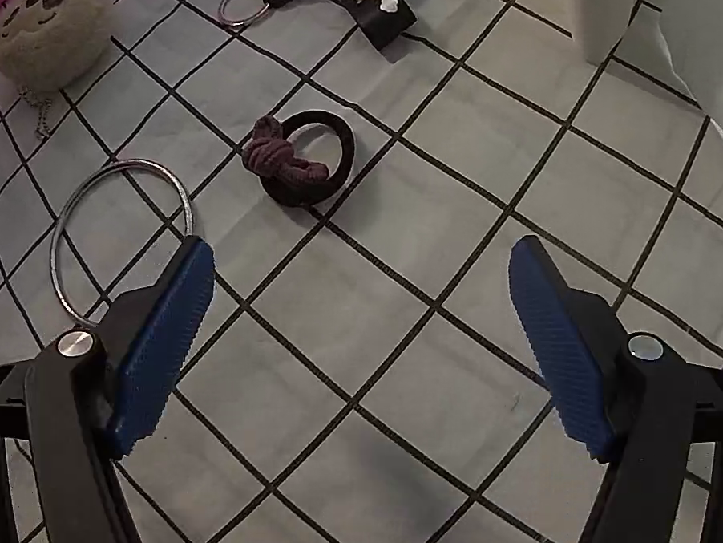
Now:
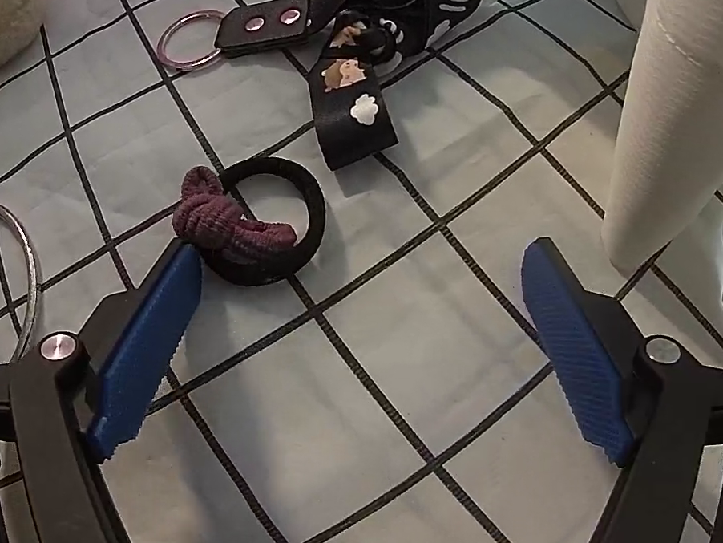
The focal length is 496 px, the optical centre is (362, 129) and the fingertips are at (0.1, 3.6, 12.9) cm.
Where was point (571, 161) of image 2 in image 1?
[536, 6]
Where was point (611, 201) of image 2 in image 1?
[571, 23]
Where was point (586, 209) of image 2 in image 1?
[556, 33]
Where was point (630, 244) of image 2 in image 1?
[592, 44]
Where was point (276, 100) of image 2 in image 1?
[325, 22]
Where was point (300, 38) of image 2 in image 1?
out of view
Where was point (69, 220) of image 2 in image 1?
[196, 148]
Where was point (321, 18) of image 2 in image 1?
out of view
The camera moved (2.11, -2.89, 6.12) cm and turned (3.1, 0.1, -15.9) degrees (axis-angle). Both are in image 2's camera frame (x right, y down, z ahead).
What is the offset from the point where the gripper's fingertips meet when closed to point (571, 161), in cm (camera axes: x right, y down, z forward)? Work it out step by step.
Match in image 1: (536, 6)
Lens distortion: too large to triangulate
Estimated depth ~ 13.7 cm
Right of the camera ~ 6.2 cm
Down from the camera ~ 1.0 cm
Offset = (right, down, depth) - fingertips = (6.2, 1.0, 13.7) - (0.1, 3.6, 12.9) = (6.1, -2.6, 0.8) cm
Between the fingers? no
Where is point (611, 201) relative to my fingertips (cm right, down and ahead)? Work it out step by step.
Match in image 1: (571, 23)
Lens distortion: too large to triangulate
Estimated depth ~ 11.4 cm
Right of the camera ~ 6.3 cm
Down from the camera ~ 1.8 cm
Offset = (right, down, depth) - fingertips = (6.3, 1.8, 11.4) - (0.1, 3.6, 12.9) = (6.2, -1.8, -1.5) cm
Between the fingers? no
